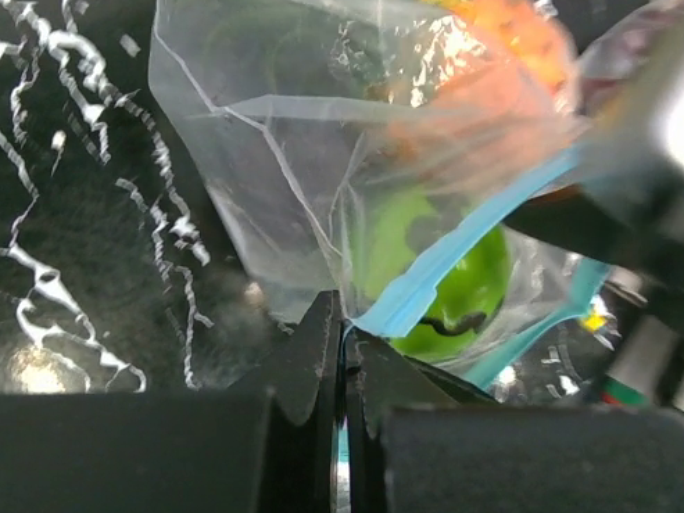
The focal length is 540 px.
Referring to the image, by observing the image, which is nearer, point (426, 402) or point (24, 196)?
point (426, 402)

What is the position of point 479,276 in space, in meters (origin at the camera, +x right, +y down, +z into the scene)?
(0.057, 0.008, 0.226)

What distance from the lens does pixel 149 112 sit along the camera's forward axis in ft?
0.890

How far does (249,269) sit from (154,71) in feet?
0.365

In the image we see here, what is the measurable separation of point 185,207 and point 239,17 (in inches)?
3.79

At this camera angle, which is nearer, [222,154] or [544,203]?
[544,203]

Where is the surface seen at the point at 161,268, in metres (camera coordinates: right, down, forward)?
(-0.090, 0.006, 0.271)

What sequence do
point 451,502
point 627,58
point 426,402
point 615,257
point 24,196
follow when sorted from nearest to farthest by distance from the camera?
point 451,502 < point 426,402 < point 615,257 < point 24,196 < point 627,58

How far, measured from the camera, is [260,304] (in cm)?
28.6

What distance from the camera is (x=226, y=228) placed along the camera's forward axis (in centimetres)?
28.0

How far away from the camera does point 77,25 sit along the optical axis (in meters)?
0.262

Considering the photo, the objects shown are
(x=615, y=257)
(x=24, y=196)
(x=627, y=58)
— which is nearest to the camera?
(x=615, y=257)

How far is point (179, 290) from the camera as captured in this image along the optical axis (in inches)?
10.77

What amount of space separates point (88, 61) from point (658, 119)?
263 millimetres

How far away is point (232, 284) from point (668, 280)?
0.223m

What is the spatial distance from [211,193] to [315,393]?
8.38 inches

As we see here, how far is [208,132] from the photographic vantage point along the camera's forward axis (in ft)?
0.878

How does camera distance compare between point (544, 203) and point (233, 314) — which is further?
point (233, 314)

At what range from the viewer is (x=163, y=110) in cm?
27.4

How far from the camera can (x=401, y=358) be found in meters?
0.101

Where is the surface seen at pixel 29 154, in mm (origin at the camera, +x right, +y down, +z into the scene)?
(-147, -48, 254)

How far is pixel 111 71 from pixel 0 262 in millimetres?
105

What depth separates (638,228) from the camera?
89 millimetres
